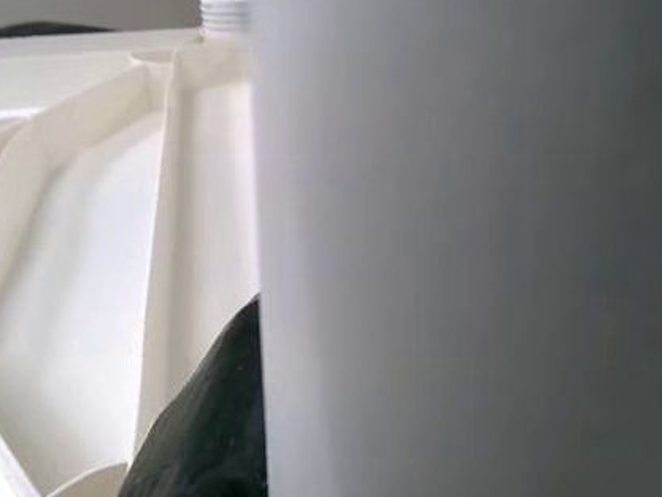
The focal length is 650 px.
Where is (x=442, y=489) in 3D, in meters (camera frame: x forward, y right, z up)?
(0.058, 0.010, -0.022)

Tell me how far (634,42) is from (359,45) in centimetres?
2.5

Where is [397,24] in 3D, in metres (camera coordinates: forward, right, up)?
(0.054, 0.006, 0.019)

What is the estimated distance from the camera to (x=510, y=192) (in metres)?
0.048

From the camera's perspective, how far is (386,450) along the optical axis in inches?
2.23

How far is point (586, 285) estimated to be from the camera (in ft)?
0.161

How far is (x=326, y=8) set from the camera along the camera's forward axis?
6.5 cm

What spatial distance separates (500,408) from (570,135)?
0.024m

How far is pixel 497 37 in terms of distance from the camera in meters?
0.047

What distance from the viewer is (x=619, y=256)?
0.155 feet

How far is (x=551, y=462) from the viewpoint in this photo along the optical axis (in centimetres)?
5.6

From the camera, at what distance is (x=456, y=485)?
0.058 metres

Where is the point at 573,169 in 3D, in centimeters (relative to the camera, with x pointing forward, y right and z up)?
(4.6, 1.8, 0.6)

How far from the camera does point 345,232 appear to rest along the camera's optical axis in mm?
61
